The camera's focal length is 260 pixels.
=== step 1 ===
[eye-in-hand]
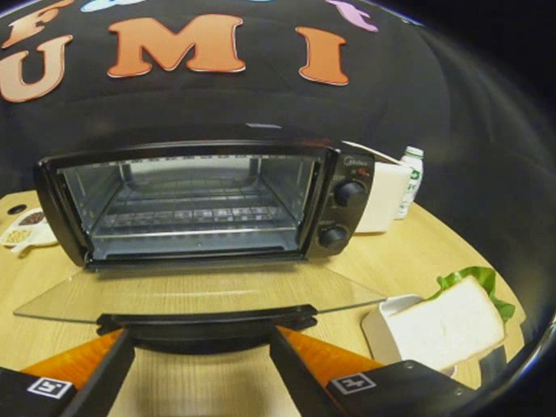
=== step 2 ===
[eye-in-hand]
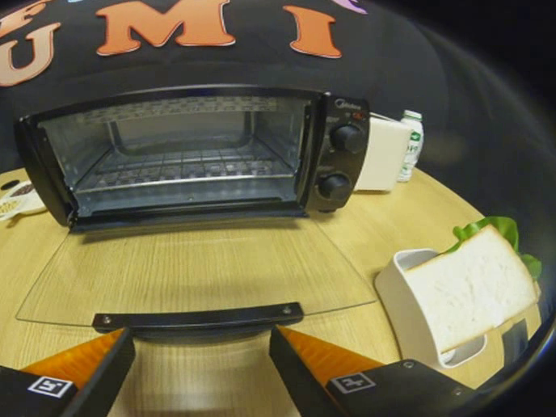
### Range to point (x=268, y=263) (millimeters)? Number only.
282

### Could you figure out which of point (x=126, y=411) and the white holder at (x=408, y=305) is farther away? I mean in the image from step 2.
white holder at (x=408, y=305)

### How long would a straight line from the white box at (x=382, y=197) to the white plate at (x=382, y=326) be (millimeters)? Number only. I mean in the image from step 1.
271

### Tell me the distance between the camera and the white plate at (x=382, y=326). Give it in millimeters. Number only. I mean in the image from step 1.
232

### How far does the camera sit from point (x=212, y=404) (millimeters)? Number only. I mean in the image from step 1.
158

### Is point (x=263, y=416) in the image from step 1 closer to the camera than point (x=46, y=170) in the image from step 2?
yes

